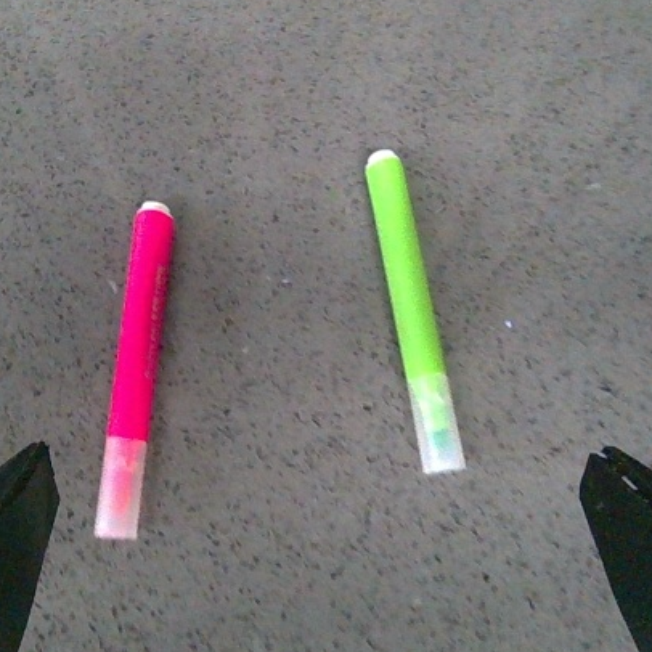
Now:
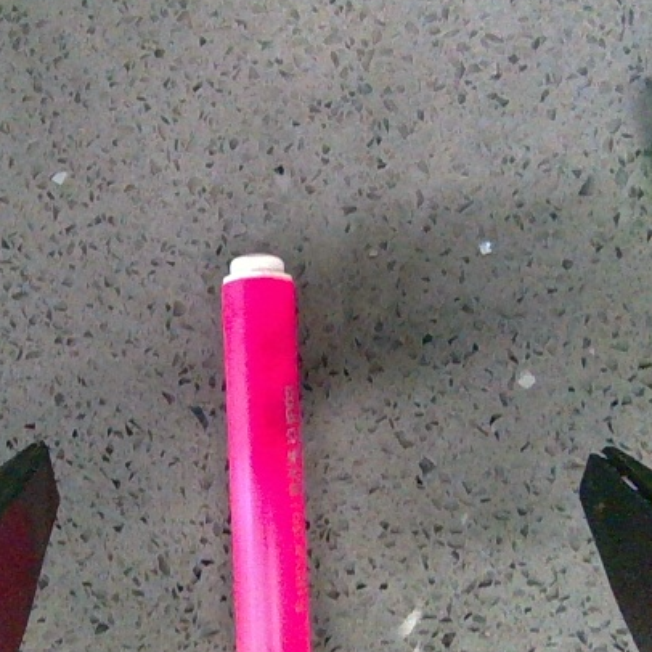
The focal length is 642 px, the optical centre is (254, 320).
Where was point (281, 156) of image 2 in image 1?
[179, 162]
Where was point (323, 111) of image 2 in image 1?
[204, 143]
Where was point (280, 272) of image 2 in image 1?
[165, 211]
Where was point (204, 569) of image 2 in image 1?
[101, 366]
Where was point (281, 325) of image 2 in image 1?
[162, 237]
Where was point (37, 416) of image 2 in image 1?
[22, 279]
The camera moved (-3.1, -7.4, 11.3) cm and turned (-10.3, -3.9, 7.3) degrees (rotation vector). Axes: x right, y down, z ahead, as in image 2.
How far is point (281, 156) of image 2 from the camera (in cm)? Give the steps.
Same point in image 1: (179, 162)
Lens distortion: small
Corrected for the turn = (179, 162) rotated by (10.3, 3.9, -7.3) degrees = (192, 43)
Parallax in y = 43 - 156 = -113 px
Pixels from centre = 43 - 320 = -277 px
Depth = (focal length · move down - pixels from centre · move ahead) / parallax = (642 · (-7.4) - (-277) · 11.3) / (-113) = (-4750.8 - (-3130.1)) / (-113) = -1620.7 / (-113) = 14.3 cm
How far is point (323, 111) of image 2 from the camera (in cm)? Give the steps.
Same point in image 1: (204, 143)
Lens distortion: small
Corrected for the turn = (204, 143) rotated by (10.3, 3.9, -7.3) degrees = (215, 18)
Parallax in x = 215 - 323 = -108 px
Pixels from centre = 215 - 254 = -39 px
Depth = (focal length · move right - pixels from centre · move ahead) / parallax = (642 · (-3.1) - (-39) · 11.3) / (-108) = (-1990.2 - (-440.7)) / (-108) = -1549.5 / (-108) = 14.3 cm
